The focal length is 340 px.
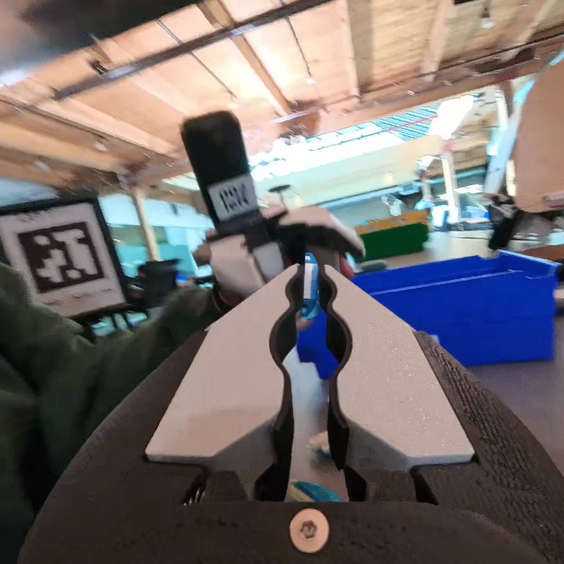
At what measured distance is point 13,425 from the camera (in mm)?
317

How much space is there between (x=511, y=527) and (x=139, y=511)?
6.1 centimetres

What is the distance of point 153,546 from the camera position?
0.049 metres

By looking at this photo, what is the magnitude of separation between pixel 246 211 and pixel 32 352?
0.259 meters

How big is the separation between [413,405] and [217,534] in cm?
4.5

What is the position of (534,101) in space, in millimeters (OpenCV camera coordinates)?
(436, -309, 551)

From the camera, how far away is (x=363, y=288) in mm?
577

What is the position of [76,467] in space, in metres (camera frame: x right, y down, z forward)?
(-0.038, 0.035, 0.065)

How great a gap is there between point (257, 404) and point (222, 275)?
0.130m

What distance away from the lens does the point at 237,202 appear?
0.985ft

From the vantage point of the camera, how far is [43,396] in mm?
351

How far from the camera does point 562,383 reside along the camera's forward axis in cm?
28.0

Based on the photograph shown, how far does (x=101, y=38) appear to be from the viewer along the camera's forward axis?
7.788ft

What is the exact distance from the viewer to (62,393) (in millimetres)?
347

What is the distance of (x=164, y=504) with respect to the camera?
57mm

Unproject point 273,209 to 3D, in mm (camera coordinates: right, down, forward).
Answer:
(-4, -59, 282)
